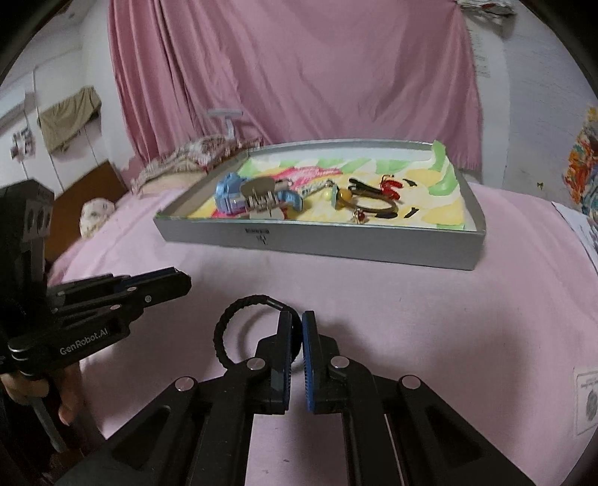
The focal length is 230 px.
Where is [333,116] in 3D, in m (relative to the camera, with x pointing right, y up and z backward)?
(0.200, 0.767, -1.037)

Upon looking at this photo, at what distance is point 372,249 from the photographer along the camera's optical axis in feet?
0.539

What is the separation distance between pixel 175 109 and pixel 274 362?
173.9 centimetres

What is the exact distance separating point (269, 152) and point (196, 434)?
437 mm

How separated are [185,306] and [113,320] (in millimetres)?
87

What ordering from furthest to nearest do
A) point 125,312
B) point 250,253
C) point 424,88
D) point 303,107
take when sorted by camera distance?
point 303,107 → point 424,88 → point 250,253 → point 125,312

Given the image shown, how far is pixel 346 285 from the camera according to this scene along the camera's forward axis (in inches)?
6.39

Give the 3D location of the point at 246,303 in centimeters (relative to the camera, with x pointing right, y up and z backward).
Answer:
(-3.1, -2.8, -14.4)

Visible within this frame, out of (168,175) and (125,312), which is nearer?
(125,312)

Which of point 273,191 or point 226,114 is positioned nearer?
point 273,191

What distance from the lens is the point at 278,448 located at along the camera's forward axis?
89 mm

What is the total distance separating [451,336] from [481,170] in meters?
1.306

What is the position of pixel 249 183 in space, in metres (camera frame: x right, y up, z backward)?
(-0.045, 0.075, -0.211)

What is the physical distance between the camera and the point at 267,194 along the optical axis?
0.711 feet

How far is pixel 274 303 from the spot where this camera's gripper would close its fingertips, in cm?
2.2

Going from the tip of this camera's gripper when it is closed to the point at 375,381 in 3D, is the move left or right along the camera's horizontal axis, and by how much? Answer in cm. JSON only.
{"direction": "right", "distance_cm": 2.6}

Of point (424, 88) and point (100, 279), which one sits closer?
point (100, 279)

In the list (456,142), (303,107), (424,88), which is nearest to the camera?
(424,88)

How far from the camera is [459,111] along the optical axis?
0.724 m

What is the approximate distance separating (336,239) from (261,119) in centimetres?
126.4

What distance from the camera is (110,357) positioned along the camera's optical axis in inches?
5.78

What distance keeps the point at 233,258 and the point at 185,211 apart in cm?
15.1

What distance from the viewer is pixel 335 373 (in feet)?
0.228

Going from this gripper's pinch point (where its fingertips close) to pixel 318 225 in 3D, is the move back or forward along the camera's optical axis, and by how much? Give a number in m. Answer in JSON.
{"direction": "forward", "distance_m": 0.036}

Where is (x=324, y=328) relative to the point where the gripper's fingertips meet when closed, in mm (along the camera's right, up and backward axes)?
(17, -7, -12)

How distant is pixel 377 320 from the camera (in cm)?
13.6

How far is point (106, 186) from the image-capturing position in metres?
1.785
